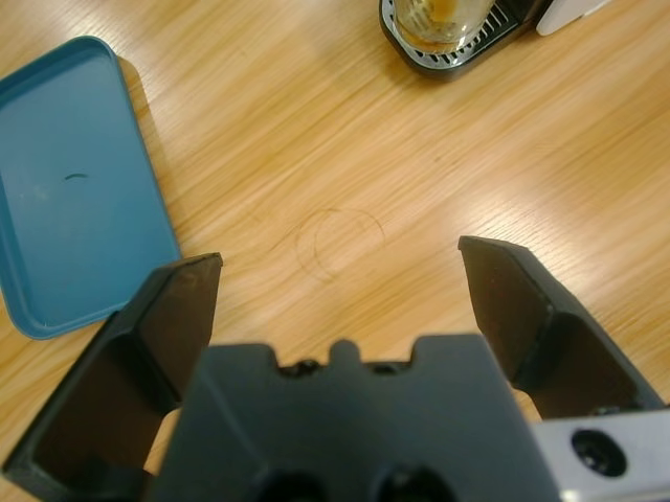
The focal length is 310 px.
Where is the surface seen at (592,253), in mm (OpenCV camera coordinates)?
(185, -13, 229)

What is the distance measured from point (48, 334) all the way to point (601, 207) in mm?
460

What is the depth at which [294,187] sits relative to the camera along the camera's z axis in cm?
24.9

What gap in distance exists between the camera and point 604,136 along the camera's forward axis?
0.226 meters

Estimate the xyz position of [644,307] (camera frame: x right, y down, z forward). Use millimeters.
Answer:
(224, 27, 226)

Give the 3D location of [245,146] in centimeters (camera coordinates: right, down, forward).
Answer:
(-7.8, -10.1, 25.2)

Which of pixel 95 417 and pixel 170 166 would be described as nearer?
pixel 95 417

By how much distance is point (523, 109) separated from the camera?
0.231 metres

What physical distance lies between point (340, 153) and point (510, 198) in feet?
0.438

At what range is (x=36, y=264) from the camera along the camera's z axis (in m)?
0.271

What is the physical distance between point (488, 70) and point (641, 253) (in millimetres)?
177

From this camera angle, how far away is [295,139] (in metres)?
0.248

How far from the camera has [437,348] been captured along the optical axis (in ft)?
0.178

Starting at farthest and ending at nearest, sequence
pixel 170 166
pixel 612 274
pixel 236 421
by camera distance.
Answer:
pixel 170 166, pixel 612 274, pixel 236 421

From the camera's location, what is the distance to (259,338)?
0.255m

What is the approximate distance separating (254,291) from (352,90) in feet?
0.580

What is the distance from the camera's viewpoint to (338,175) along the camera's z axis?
245 mm

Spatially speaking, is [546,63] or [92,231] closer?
[546,63]

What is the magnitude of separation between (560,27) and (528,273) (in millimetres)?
250

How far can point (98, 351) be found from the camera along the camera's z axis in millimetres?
66

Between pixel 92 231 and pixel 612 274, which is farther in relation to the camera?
pixel 92 231

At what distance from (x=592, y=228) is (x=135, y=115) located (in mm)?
374

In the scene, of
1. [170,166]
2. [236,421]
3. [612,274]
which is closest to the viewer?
[236,421]
